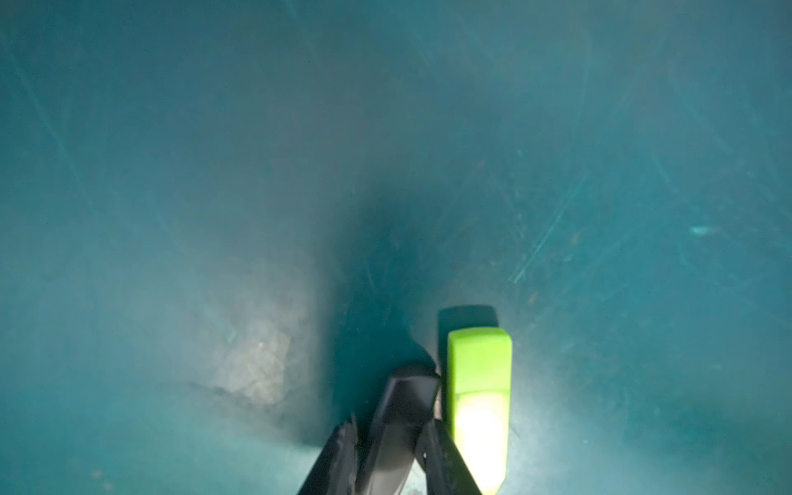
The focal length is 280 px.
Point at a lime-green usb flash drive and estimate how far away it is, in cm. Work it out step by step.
Location: (479, 347)
Opposite edges: (448, 409), (509, 412)
Apparent span = sqrt((509 - 448)**2 + (412 - 409)**2) = 61 px
True span ~ 1.9 cm
Distance from the camera = focal length * true span / apparent span = 280 * 1.9 / 61 = 8.7 cm
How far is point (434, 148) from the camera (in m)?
0.08
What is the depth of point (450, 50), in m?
0.07
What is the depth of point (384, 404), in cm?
8.5
